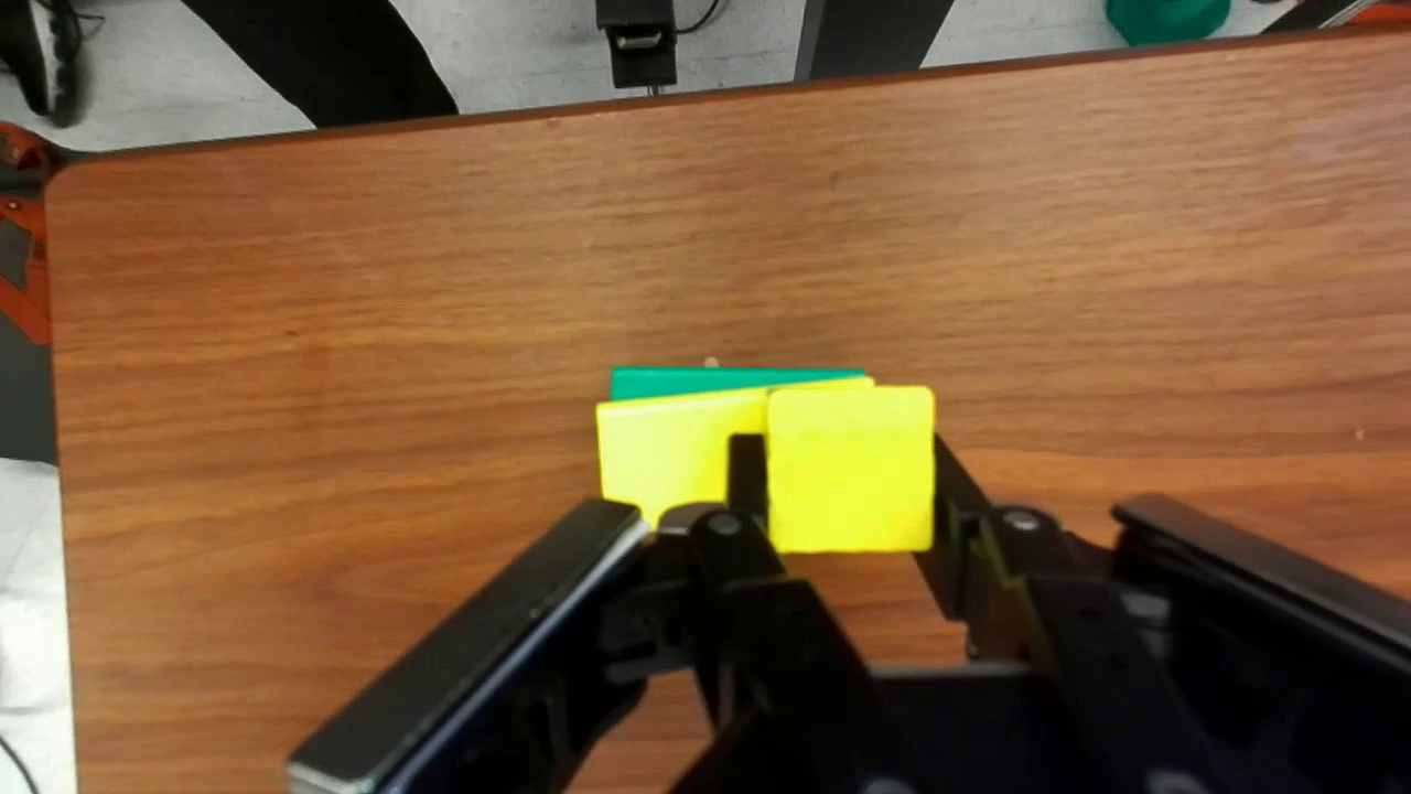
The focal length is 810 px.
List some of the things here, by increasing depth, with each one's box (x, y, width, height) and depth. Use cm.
1. yellow block: [596, 377, 278, 150], 17.7 cm
2. green plastic object: [610, 367, 255, 34], 21.5 cm

